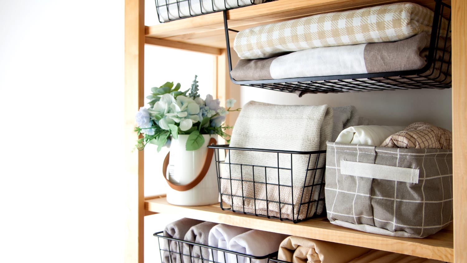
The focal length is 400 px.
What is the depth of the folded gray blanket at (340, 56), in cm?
72.4
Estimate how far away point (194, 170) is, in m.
1.022
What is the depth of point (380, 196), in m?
0.693
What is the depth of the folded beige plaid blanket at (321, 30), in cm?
73.4
